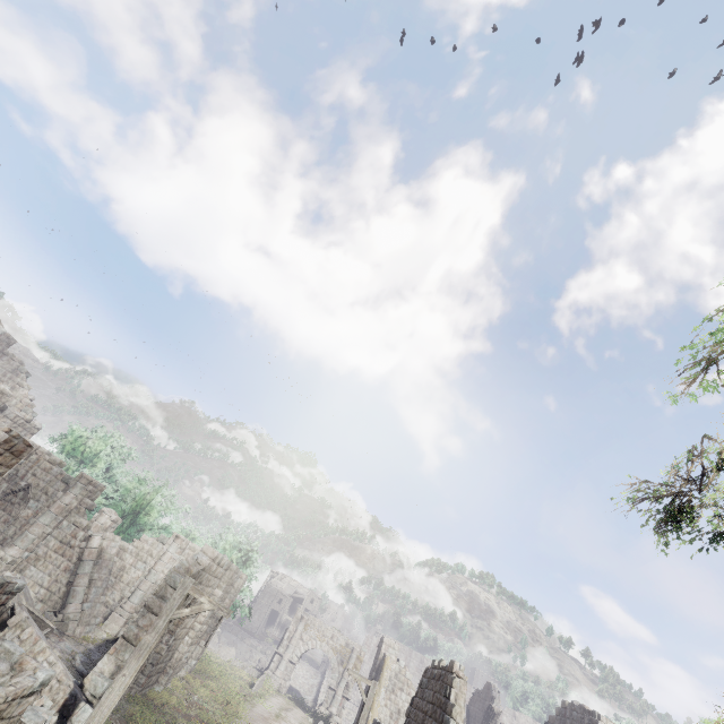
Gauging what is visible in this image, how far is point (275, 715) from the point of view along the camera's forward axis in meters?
23.8

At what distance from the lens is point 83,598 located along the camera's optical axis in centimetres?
1878

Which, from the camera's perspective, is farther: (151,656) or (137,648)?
(151,656)

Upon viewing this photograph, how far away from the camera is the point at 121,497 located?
30.7m

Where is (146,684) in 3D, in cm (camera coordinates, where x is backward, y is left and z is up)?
(-1600, 952, -1427)

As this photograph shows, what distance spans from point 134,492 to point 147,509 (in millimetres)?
1949

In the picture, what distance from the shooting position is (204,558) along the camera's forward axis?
16.5 meters

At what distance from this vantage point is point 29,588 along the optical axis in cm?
1888

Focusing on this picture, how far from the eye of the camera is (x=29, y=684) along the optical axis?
7379 millimetres

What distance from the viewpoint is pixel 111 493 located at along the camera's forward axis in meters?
30.6

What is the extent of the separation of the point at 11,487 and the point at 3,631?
13585 mm

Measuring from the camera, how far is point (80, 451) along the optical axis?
35781 millimetres

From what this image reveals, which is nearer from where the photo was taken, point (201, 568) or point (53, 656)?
point (53, 656)

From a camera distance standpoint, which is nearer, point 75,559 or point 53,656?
point 53,656

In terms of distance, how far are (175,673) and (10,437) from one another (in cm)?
1869

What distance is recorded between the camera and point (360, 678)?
17.0 meters

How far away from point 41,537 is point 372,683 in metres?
19.2

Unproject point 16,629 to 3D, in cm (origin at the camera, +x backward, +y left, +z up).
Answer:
(-1159, 1107, -857)

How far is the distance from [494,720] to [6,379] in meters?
48.3

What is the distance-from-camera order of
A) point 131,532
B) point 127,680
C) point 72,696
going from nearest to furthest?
1. point 127,680
2. point 72,696
3. point 131,532

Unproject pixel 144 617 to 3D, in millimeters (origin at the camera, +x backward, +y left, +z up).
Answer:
(-13320, 8013, -9387)

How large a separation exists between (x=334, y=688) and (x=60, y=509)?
28099mm

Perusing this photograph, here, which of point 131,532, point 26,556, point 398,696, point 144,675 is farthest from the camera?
point 131,532
